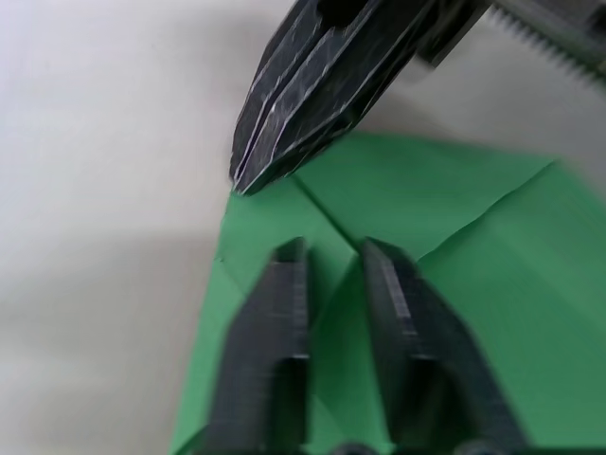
The range from the camera to the spot at column 235, row 318 is 6.8 centimeters.
The distance from the camera to the spot at column 319, row 64 is 9.3 centimeters.
Looking through the camera, the spot at column 579, row 32 is about 7.8 centimeters away.
The distance of the spot at column 550, row 19 from the spot at column 319, row 64 is about 5.2 centimeters.
In camera coordinates, the spot at column 447, row 37 has a depth of 10.8 centimeters.
The spot at column 550, row 19 lies at roughly 8.1 centimeters from the camera.
The straight-line distance between the spot at column 382, row 271 and the spot at column 579, row 32 is 6.6 centimeters.
By my estimate, the spot at column 382, row 271 is 7.5 centimeters from the camera.
